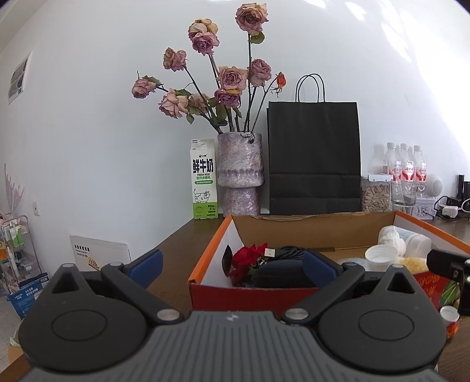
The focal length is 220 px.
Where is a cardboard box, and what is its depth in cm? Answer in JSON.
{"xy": [351, 232], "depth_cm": 35.6}
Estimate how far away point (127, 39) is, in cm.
67.1
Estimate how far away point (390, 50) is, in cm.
50.9
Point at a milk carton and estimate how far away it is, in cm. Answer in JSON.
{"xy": [203, 149], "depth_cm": 61.2}
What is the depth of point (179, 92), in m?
0.485
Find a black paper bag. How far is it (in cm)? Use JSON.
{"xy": [314, 138], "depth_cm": 53.9}
